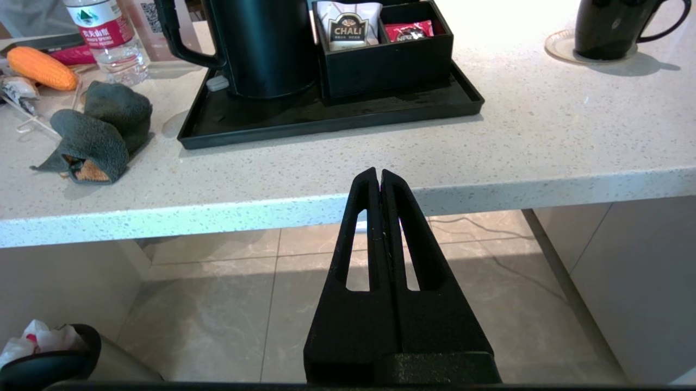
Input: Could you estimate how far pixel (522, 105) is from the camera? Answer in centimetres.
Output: Maybe 44 cm.
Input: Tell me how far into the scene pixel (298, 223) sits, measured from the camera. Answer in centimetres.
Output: Pixel (298, 223) sits about 35 cm away.
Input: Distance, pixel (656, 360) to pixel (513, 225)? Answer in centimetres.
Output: Roughly 60 cm in a straight line.
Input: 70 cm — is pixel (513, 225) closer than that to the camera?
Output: nope
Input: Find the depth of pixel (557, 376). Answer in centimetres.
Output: It's about 101 cm away.
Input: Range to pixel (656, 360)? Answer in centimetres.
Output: Around 87 cm.
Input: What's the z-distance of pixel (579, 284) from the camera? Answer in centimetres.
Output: Roughly 114 cm from the viewpoint.
